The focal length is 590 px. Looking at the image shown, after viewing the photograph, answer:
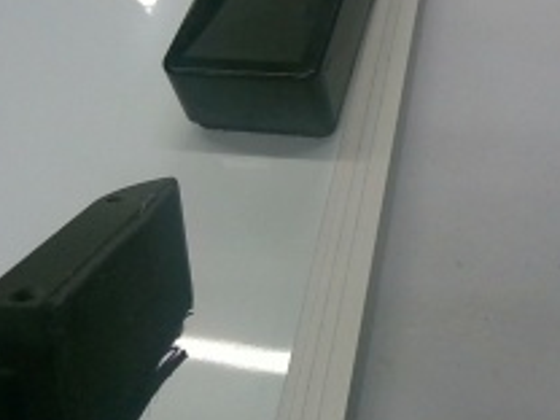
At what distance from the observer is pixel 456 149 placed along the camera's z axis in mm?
191

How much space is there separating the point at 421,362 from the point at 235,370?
5.1cm

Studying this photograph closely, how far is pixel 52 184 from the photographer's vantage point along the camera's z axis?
21.4 cm

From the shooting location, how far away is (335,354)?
0.156 metres

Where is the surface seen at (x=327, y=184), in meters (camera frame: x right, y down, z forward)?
(0.015, -0.008, 0.186)

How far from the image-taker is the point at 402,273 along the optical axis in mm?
173

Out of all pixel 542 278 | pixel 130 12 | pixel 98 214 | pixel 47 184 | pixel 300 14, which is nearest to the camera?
pixel 98 214

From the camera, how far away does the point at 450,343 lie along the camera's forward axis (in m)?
0.158

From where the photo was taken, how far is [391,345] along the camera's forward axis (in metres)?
0.162

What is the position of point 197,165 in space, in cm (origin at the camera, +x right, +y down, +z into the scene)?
(-2.6, -1.5, 20.3)

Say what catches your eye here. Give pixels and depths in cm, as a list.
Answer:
- eraser (278, 4): 18.8 cm

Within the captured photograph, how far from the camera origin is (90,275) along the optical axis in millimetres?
76

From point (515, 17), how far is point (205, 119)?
0.415 ft

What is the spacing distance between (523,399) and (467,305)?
0.030 metres

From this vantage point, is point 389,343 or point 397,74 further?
point 397,74

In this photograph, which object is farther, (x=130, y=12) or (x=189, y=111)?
(x=130, y=12)

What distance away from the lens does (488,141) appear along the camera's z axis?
0.622 feet

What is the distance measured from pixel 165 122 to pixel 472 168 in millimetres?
108
